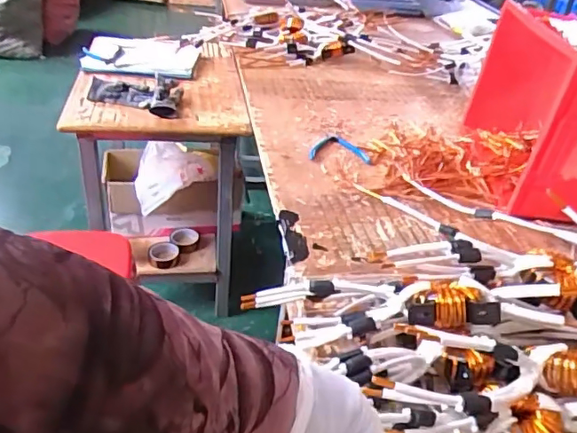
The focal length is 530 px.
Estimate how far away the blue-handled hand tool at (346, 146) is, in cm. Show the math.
Opposite edges: (308, 154), (370, 159)
True span across the view ≈ 13.0 cm
Apparent span = √((370 − 308)² + (159 − 154)²) = 62 px
Depth = focal length × true span / apparent span = 530 × 13.0 / 62 = 111.1 cm
